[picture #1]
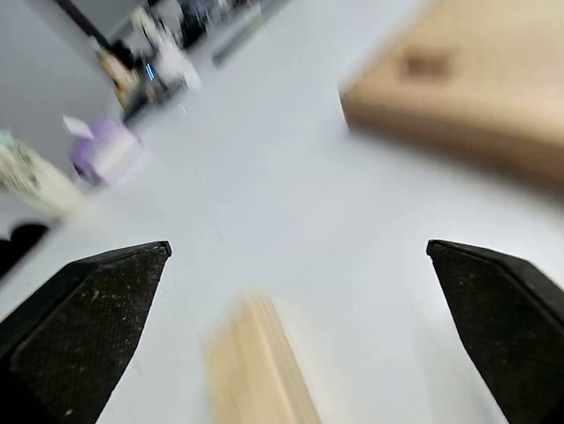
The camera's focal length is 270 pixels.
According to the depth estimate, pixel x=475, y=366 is 3.1 inches from the camera.
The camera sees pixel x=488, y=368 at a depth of 2.5 inches.
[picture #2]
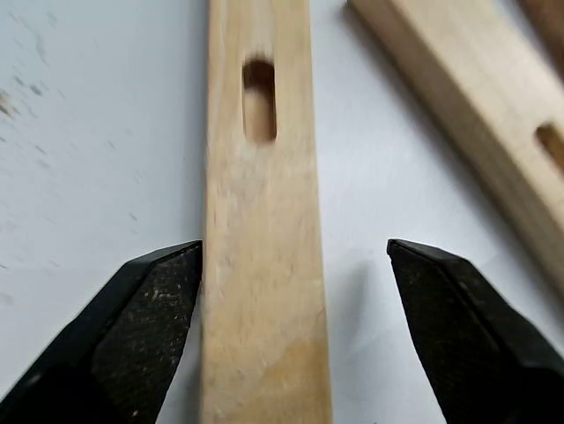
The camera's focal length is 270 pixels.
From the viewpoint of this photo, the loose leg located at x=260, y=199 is 3.4 inches away.
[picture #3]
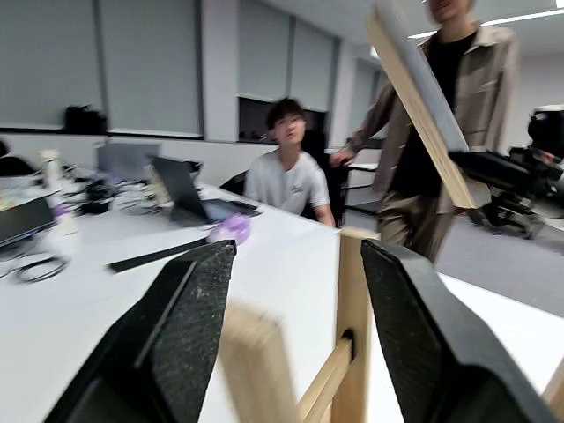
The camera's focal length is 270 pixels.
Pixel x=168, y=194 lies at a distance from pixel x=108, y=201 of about 10.1 inches.
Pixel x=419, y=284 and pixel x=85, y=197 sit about 50.8 inches from each other.
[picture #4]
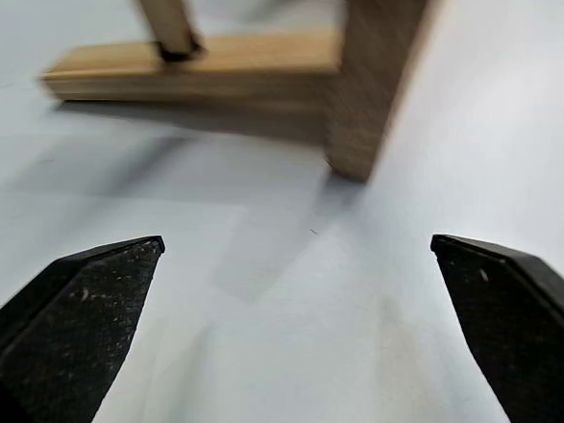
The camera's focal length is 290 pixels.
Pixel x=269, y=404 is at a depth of 3.8 inches.
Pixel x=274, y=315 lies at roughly 4.5 inches from the camera.
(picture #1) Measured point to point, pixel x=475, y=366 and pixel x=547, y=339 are 1.5 inches apart.
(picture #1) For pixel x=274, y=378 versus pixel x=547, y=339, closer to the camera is pixel x=547, y=339.
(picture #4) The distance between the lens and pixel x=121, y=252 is 3.1 inches.
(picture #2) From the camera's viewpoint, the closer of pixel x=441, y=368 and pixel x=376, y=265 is pixel x=441, y=368.
